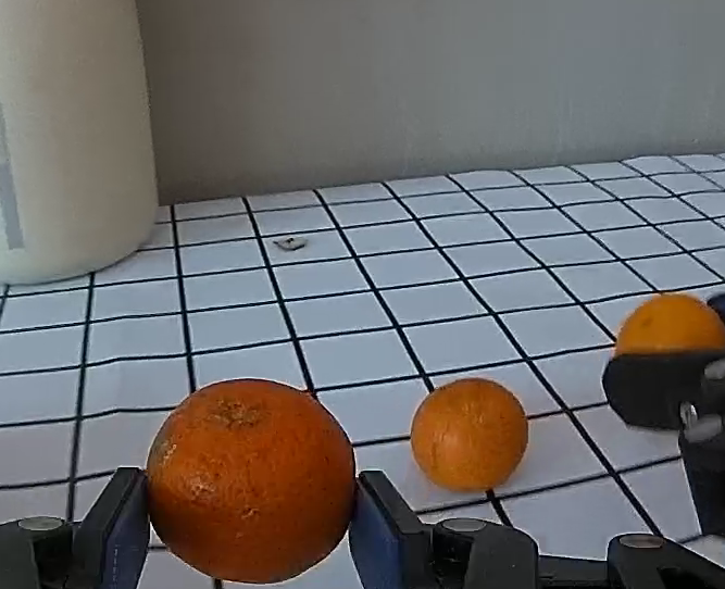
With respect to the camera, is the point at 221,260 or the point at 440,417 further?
the point at 221,260

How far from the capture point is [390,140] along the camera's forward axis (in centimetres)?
56.4

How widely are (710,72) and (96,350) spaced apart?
52.1cm

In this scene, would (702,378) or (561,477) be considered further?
(561,477)

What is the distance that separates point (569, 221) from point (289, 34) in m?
0.216

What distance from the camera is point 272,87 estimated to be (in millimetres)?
527

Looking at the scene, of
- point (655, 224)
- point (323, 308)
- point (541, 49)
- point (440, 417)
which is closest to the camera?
point (440, 417)

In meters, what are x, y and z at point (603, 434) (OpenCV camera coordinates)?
(0.095, 0.054, 0.304)

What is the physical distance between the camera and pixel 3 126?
1.216 ft

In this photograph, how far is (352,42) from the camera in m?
0.529

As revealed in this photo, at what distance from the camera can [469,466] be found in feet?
0.861

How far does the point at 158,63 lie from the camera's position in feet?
1.644

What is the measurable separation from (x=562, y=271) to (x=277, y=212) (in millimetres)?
181

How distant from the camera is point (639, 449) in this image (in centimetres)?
29.6

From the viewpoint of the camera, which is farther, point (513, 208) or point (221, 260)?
point (513, 208)

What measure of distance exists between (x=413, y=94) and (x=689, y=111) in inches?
9.47

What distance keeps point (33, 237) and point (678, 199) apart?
0.412m

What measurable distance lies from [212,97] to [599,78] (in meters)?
0.288

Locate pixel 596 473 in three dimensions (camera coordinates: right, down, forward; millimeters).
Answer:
(86, 64, 284)

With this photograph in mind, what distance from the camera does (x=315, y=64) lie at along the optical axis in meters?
0.529

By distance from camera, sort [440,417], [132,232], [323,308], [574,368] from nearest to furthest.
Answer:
[440,417] < [574,368] < [323,308] < [132,232]

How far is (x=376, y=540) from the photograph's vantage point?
4.85 inches

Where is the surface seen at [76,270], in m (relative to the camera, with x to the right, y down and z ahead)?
(-0.153, -0.013, 0.420)
